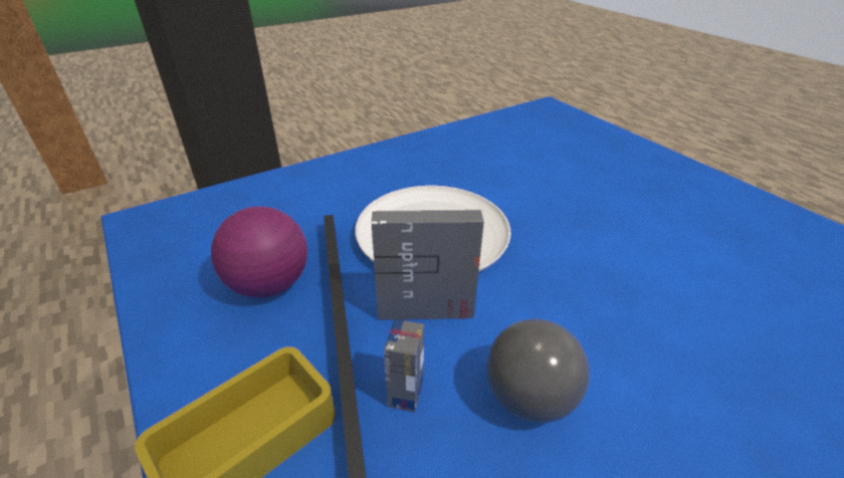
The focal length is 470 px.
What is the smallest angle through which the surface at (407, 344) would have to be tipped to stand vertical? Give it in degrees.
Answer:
90°
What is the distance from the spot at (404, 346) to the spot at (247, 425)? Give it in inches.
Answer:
4.1 in
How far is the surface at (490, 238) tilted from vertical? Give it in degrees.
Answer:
87°
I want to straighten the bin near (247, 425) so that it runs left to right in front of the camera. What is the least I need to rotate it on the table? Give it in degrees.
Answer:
43°
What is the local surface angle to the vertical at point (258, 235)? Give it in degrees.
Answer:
56°
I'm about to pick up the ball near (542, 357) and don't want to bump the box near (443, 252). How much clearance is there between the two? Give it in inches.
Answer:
1.7 in
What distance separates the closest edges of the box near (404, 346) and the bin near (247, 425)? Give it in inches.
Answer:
1.2 in
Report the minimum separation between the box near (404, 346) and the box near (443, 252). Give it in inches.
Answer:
1.9 in
